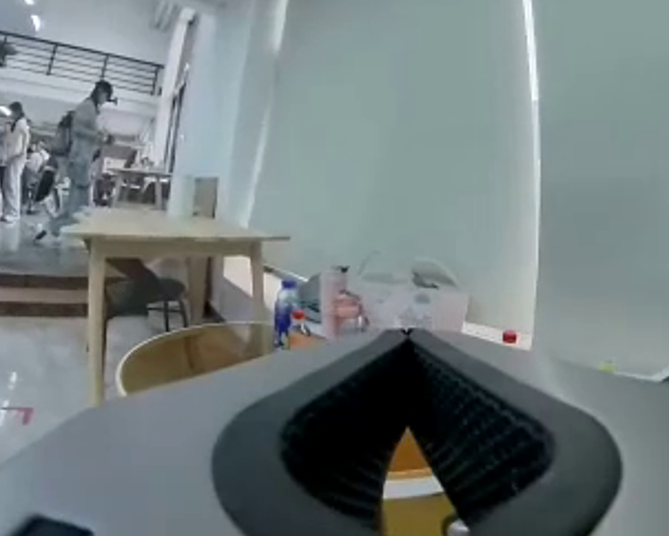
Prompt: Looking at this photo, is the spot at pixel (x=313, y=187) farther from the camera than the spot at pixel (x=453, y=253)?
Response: yep

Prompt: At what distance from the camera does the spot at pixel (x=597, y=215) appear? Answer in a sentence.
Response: The depth is 62 centimetres.

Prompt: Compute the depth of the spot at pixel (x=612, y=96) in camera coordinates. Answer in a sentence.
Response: Its depth is about 53 centimetres.

